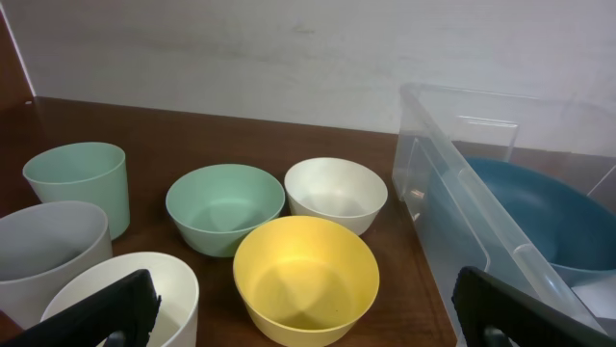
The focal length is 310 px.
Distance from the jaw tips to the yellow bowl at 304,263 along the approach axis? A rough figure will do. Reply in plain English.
About 0.17 metres.
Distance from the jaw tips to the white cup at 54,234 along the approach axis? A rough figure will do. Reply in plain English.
About 0.12 metres.
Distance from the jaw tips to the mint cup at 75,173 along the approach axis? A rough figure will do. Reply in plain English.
About 0.21 metres.
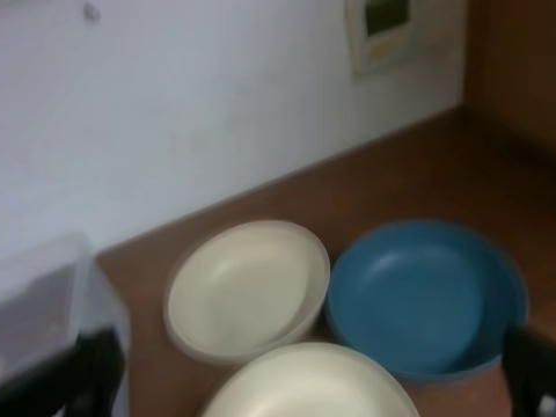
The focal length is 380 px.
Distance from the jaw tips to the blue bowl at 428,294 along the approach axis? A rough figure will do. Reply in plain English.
About 0.29 metres.
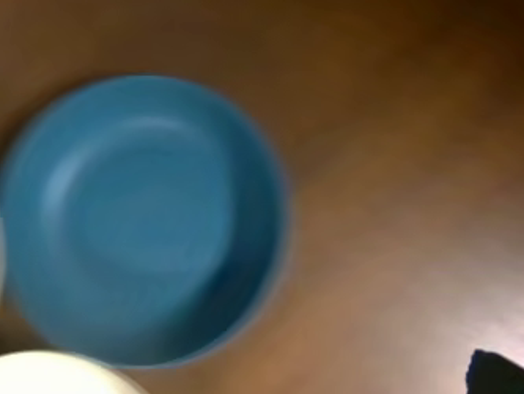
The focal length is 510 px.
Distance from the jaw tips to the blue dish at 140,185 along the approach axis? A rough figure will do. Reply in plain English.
About 0.30 metres.
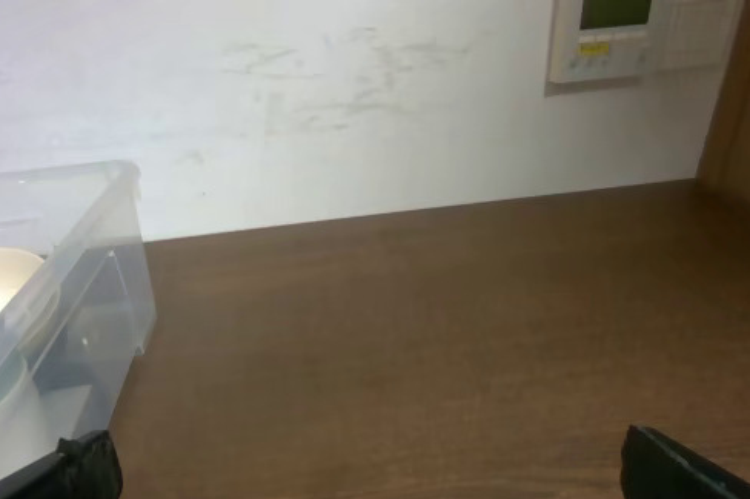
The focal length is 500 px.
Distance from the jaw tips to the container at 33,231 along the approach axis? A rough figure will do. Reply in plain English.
About 0.33 metres.
